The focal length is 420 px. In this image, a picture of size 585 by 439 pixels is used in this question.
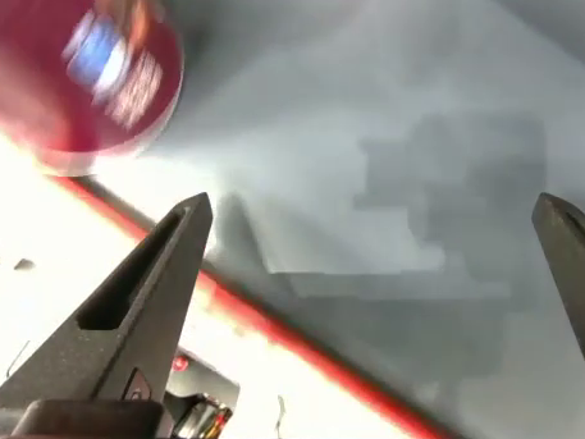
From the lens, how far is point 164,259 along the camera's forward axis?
0.101 meters

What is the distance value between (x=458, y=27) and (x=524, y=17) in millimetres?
28

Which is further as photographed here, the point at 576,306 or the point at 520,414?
the point at 520,414

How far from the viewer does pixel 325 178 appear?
151mm

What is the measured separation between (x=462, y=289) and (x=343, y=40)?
4.04 inches

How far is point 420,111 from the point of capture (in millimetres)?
155

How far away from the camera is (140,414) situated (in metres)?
0.067

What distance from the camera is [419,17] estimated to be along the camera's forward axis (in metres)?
0.161

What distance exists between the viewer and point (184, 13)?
0.527 feet

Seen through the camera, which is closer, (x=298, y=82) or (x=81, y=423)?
(x=81, y=423)

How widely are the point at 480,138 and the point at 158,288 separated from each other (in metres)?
0.124

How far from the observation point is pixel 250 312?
0.144m

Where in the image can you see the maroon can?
[95,81]

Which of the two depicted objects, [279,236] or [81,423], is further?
[279,236]

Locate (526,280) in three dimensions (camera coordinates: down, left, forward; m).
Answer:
(0.023, -0.085, 0.145)

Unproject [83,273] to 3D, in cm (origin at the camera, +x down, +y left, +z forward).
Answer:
(1.9, 7.1, 15.5)

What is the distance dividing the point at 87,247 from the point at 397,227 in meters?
0.107

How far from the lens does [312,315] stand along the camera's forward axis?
144mm
